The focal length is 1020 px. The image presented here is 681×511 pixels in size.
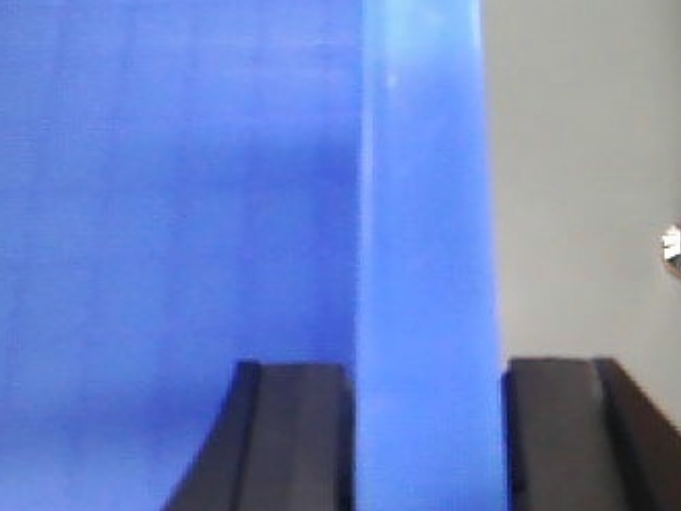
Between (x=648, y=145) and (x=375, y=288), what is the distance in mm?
1345

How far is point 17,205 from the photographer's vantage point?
0.986ft

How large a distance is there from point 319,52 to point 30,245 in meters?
0.100

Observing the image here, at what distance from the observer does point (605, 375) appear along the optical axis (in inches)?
4.21

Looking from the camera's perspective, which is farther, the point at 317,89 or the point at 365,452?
the point at 317,89

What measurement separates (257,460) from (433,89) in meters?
0.050

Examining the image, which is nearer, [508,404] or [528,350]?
[508,404]

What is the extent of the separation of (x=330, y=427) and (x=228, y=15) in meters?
0.232

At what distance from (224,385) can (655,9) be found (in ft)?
4.438

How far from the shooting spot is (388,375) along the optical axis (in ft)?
0.344

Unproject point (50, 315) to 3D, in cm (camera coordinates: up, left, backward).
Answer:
(-1.6, 7.8, -28.8)

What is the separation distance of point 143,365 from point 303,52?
10.3 cm

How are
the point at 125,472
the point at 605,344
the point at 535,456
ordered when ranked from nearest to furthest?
the point at 535,456 < the point at 125,472 < the point at 605,344

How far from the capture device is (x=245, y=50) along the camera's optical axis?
0.308 meters

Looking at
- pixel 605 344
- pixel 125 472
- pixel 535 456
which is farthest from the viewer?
pixel 605 344

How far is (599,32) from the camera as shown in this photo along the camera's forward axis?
147.1cm

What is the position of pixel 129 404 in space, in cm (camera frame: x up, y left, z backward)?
(-3.8, 5.5, -27.9)

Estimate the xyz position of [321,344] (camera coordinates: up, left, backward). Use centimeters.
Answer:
(-2.4, 0.5, -27.9)

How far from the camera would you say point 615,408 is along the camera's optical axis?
10.0 centimetres

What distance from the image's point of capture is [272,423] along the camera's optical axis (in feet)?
0.331

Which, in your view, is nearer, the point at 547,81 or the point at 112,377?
the point at 112,377

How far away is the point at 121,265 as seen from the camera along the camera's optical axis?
0.290 metres

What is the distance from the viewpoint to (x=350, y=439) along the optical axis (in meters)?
0.101
